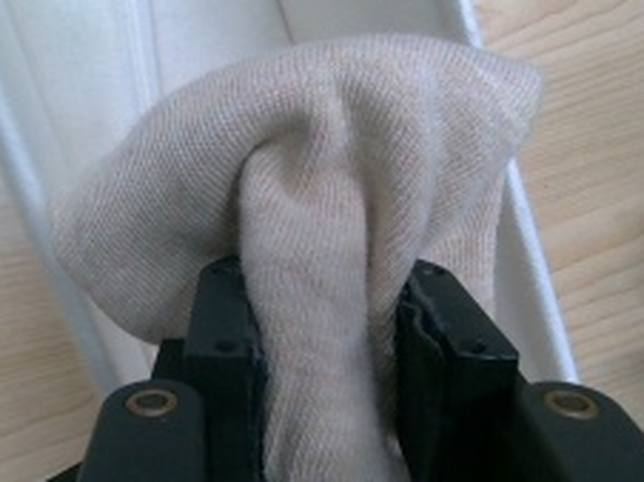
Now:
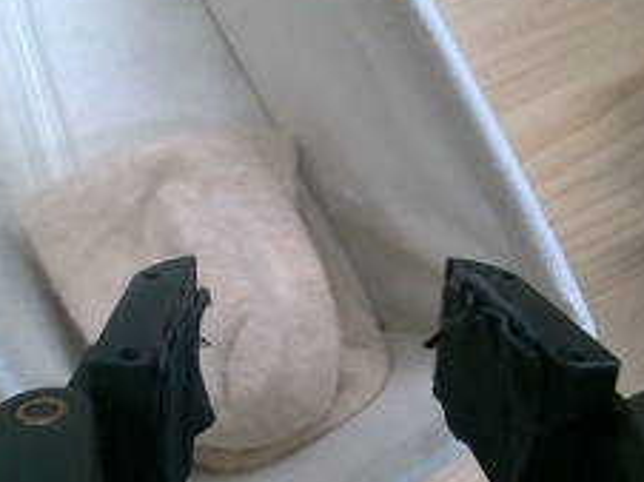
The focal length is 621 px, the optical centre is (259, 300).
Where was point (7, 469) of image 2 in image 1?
on the gripper
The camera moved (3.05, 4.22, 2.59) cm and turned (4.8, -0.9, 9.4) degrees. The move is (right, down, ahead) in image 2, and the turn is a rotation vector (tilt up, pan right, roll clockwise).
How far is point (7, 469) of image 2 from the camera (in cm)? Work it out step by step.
Match in image 1: it moves with the camera, so can't triangulate
Depth by eye ≈ 6.2 cm
